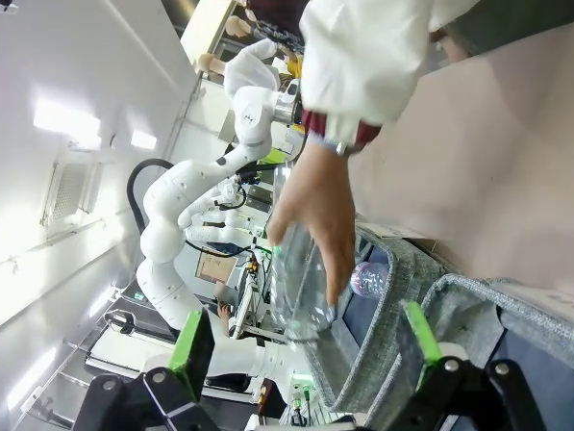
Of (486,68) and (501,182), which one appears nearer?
(501,182)

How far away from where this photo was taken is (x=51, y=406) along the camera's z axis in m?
0.547

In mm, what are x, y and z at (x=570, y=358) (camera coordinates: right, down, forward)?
(209, 105, 180)

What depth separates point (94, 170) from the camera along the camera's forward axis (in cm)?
297.0

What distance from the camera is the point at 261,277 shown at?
107.21 inches

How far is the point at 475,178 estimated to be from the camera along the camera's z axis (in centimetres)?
39.6

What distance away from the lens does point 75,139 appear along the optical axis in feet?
8.056

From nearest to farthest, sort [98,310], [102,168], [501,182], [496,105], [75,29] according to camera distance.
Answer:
[501,182], [496,105], [75,29], [102,168], [98,310]

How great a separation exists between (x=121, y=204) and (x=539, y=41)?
13.940 feet

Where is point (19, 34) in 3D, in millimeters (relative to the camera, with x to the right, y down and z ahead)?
(-1549, -1053, 1390)

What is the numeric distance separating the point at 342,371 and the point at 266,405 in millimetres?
1807

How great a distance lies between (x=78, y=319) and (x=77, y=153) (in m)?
1.978

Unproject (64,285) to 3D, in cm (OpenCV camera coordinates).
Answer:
(-218.4, 67.1, 290.4)

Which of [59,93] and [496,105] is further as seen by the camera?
[59,93]

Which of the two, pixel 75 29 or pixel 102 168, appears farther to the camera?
pixel 102 168

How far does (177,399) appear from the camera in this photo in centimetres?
8.5

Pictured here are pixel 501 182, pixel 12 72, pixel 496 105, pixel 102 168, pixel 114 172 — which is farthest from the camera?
pixel 114 172

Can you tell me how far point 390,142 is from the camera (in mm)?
711

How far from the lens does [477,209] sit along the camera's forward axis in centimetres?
37.6

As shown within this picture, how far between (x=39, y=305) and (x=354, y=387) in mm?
3148

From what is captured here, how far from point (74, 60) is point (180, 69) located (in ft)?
8.160

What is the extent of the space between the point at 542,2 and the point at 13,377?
3603 millimetres

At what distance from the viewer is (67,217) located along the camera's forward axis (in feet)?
8.768
